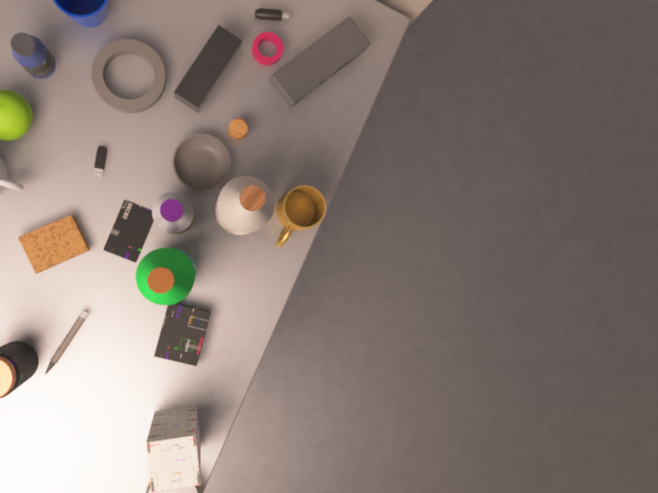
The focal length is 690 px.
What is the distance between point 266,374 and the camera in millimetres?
1902

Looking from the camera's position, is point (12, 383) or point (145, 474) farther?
point (145, 474)

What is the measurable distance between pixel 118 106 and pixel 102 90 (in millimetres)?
33

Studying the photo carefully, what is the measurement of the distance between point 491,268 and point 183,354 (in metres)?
1.197

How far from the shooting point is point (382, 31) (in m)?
1.150

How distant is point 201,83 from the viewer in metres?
1.053

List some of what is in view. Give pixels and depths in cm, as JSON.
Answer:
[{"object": "plug", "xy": [271, 14], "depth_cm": 109.9}, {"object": "block", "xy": [319, 62], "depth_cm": 108.6}, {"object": "box", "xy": [53, 243], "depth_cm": 103.3}]

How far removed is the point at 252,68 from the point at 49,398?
0.606 metres

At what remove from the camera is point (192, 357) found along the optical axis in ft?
3.494

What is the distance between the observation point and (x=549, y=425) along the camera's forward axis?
205.8 cm

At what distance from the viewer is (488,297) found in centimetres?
202.4

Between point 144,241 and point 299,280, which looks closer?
point 144,241

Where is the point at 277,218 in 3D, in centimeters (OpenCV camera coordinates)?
(-8.4, -4.6, 111.7)

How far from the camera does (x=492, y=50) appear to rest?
2.028 meters

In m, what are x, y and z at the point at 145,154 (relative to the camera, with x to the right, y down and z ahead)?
(-0.287, -0.144, 1.079)

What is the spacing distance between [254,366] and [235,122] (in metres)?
0.389

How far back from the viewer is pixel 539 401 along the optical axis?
6.733 ft

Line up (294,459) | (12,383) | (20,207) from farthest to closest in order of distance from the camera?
(294,459), (20,207), (12,383)
